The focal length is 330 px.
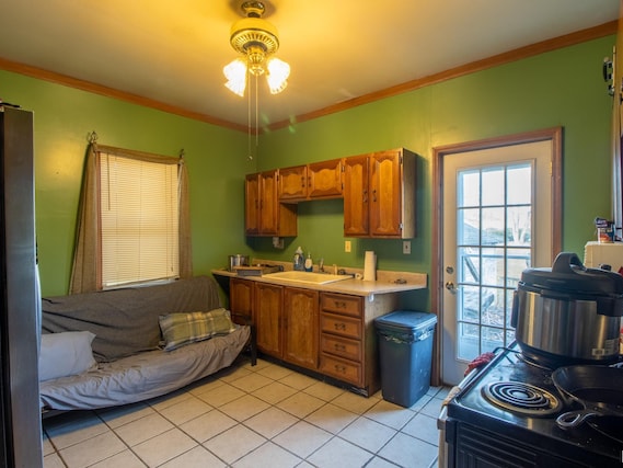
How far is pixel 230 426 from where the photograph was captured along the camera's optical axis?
240 centimetres

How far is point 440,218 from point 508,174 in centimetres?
63

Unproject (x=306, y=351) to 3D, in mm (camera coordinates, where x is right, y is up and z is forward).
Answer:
(-47, -1105, 3157)

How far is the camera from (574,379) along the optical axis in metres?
1.02

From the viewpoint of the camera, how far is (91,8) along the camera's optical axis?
2.13 metres

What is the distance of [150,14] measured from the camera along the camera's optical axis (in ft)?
7.12

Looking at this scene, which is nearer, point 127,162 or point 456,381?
point 456,381

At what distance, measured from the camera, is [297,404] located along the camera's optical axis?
268 centimetres

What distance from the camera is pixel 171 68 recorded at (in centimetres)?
288

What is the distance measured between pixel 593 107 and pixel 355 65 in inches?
69.3

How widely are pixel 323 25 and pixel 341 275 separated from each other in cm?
227

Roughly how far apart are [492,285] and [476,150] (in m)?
1.13

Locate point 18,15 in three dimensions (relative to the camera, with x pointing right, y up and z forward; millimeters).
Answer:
(-1885, 1403, 2228)

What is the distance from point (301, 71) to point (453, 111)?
137 cm

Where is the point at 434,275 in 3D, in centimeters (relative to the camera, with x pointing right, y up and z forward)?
(110, -37, 296)

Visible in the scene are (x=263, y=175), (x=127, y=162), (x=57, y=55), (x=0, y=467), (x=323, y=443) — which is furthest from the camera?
(x=263, y=175)

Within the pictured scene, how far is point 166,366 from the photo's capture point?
9.05ft

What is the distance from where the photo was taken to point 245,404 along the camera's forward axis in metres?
2.70

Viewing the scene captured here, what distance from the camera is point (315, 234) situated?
12.8 ft

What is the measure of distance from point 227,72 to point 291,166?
192 centimetres

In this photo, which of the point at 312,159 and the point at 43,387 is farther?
the point at 312,159

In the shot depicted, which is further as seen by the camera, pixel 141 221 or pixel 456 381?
pixel 141 221

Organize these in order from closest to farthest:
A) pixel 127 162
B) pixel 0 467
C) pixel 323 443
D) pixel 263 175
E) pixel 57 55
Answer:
pixel 0 467 < pixel 323 443 < pixel 57 55 < pixel 127 162 < pixel 263 175
